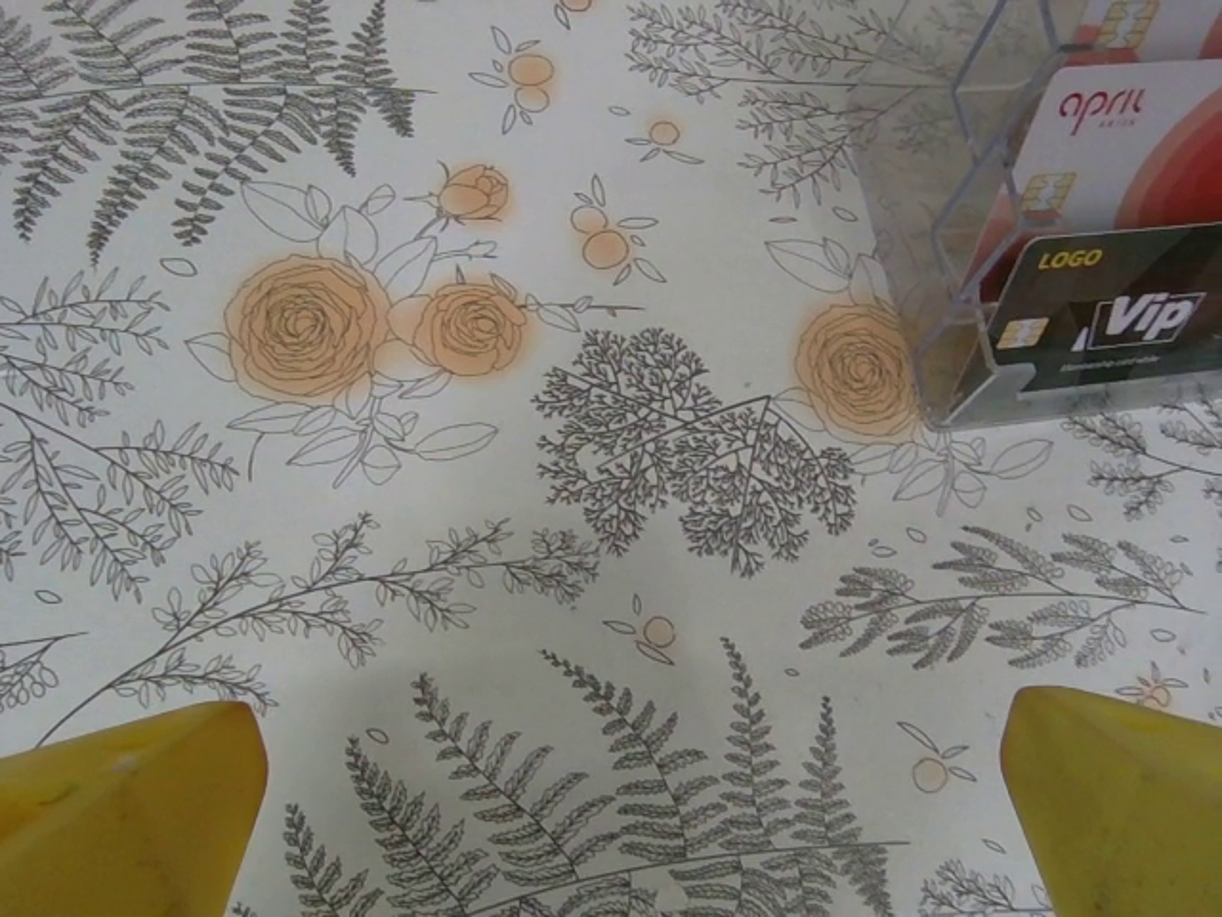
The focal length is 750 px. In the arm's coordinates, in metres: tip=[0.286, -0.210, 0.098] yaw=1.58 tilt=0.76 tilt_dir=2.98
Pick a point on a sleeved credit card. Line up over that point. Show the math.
Sleeved credit card: pixel (1096, 306)
Spot straight below the gripper: (576, 711)
Offset right in the image ~ 0.123 m
Offset up in the image ~ 0.091 m
Image right, in the arm's axes = (cos(yaw), sin(yaw)) = (cos(1.58), sin(1.58)) = (-0.009, 1.000)
Image up, in the arm's axes = (-sin(yaw), cos(yaw)) = (-1.000, -0.009)
Move = offset right * image right + offset up * image up = 0.123 * (-0.009, 1.000) + 0.091 * (-1.000, -0.009) = (-0.092, 0.122) m
Goal = tip + move = (0.286, -0.210) + (-0.092, 0.122) = (0.194, -0.088) m
Length of the move = sqrt((-0.092)**2 + 0.122**2) = 0.153 m
Lined up before the move (within 0.02 m)? 0.153 >= 0.02, so no
